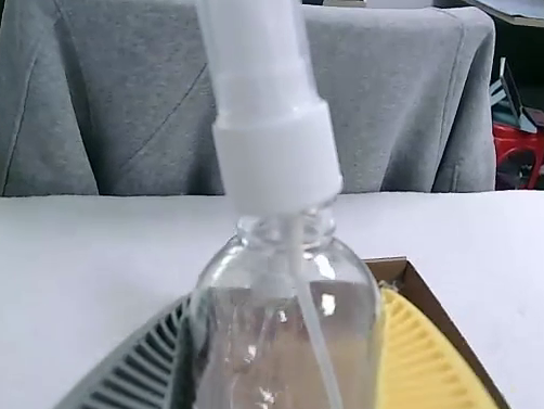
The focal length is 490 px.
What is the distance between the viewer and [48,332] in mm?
343

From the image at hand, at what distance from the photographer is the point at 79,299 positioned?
37.0 cm

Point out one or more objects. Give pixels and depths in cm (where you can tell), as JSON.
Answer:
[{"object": "thin dip tube", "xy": [316, 344], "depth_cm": 9.3}, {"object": "white table", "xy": [52, 289], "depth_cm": 37.6}, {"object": "clear bottle", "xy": [284, 386]}, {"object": "cardboard box", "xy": [463, 342]}, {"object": "capped bottle", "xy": [284, 354], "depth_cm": 9.4}]

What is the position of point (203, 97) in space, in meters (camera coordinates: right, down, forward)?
(-0.066, -0.103, 0.468)

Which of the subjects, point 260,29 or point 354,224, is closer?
point 260,29

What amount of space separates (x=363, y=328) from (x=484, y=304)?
1.150 ft

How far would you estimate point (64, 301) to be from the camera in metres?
0.368

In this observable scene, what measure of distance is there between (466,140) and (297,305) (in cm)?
51.6

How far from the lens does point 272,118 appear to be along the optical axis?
0.271 feet

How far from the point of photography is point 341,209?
0.496 metres

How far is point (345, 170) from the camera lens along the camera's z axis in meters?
0.529

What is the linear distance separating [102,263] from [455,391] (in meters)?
0.363

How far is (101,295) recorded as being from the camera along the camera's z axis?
0.376m

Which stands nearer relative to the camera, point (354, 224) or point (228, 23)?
point (228, 23)

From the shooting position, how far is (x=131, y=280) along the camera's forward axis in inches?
15.41

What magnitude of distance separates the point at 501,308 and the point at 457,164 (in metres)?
0.211

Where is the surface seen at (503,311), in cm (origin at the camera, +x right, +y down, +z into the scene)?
(18.8, 8.7, 40.0)

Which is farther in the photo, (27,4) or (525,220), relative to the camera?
(525,220)
